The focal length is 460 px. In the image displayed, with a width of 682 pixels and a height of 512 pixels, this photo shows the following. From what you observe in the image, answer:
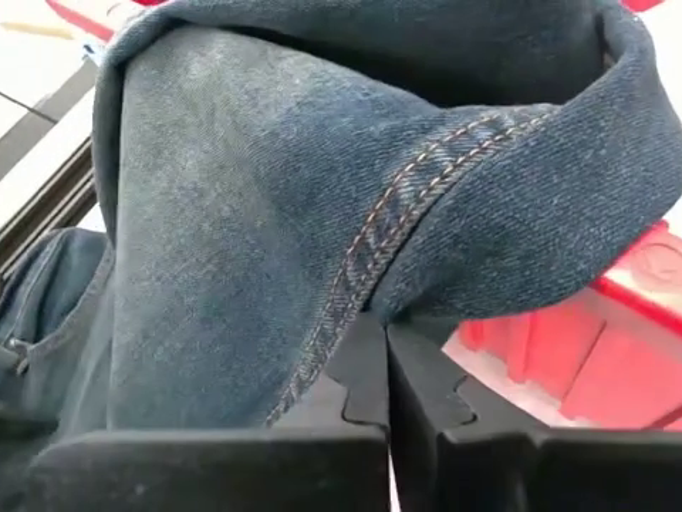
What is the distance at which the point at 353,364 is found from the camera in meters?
0.077

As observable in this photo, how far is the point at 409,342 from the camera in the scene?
0.290 feet

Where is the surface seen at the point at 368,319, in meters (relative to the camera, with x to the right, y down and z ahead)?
(0.006, 0.014, 0.100)

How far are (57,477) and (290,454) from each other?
19 mm

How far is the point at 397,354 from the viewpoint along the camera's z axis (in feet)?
0.265

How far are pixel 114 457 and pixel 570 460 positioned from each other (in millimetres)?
36

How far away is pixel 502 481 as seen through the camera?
0.048 metres

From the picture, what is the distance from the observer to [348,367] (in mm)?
76

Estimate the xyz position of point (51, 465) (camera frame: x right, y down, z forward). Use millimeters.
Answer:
(-23, 17, 36)

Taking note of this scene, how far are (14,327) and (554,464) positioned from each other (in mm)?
448

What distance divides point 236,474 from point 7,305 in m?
0.458

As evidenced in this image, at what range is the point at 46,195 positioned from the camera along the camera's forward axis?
490 millimetres

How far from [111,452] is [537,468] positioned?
3.6 centimetres

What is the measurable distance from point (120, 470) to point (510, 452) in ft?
0.119

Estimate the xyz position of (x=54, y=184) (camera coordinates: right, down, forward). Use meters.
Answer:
(-0.312, -0.078, 0.494)

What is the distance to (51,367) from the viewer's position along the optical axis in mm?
363

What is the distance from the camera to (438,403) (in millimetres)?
67

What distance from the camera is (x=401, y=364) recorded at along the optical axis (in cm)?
7.9
